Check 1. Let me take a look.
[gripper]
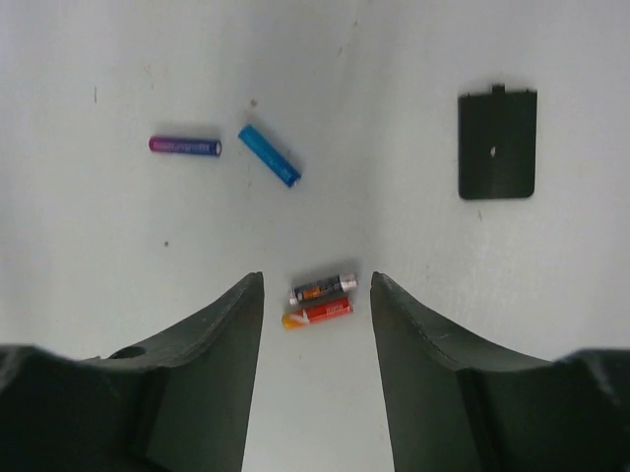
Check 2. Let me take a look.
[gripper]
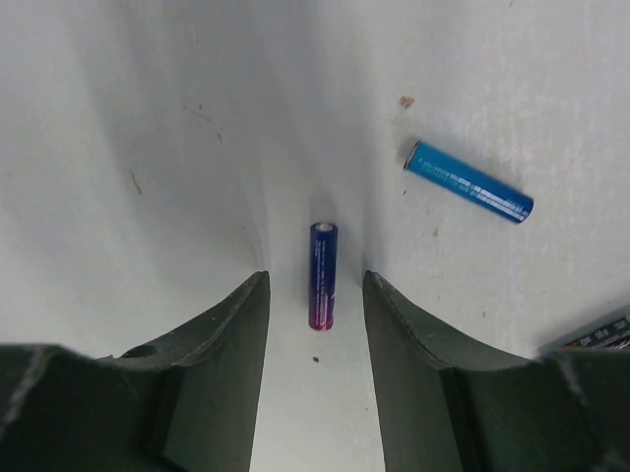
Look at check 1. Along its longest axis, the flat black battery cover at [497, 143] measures 0.059m.
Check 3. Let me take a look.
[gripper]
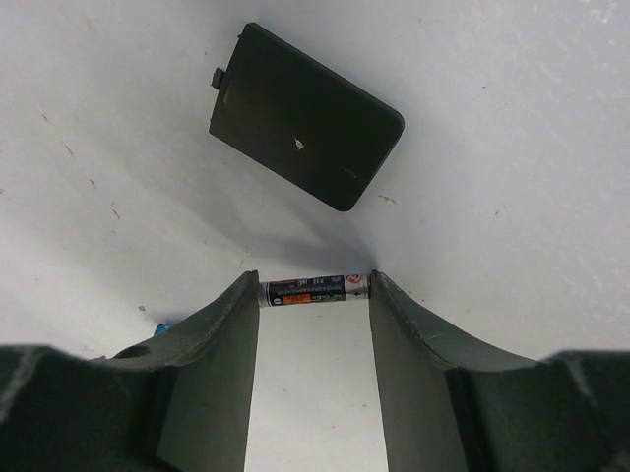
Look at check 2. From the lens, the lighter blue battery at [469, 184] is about 0.124m away.
